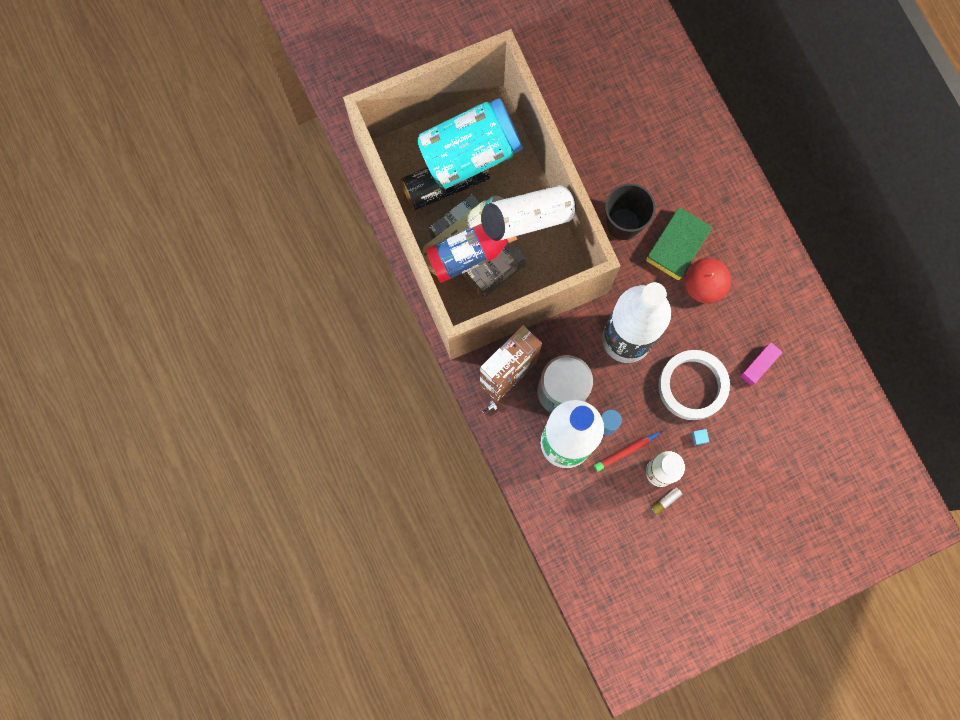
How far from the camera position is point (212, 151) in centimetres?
280.5

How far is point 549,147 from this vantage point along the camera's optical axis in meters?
1.811

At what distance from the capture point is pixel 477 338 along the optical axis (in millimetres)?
1811

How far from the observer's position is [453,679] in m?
2.611

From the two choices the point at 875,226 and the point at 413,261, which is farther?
the point at 875,226

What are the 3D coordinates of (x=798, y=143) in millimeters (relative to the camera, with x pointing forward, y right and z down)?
(2202, 559, -380)

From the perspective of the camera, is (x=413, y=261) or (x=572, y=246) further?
(x=572, y=246)

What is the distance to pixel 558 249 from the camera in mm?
1915

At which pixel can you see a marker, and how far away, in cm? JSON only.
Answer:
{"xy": [625, 451], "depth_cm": 185.4}

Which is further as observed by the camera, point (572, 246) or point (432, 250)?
point (572, 246)

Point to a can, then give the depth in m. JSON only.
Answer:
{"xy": [564, 381], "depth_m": 1.772}

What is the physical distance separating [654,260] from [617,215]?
95mm

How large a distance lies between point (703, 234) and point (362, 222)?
42.21 inches

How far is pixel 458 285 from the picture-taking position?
190.5cm

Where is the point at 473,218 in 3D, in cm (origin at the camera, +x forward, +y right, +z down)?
(180.8, -0.9, -20.4)

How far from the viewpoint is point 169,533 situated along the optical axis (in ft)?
8.732

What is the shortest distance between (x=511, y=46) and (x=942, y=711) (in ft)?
5.556

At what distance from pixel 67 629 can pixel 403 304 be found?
3.230ft

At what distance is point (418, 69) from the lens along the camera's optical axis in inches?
70.38
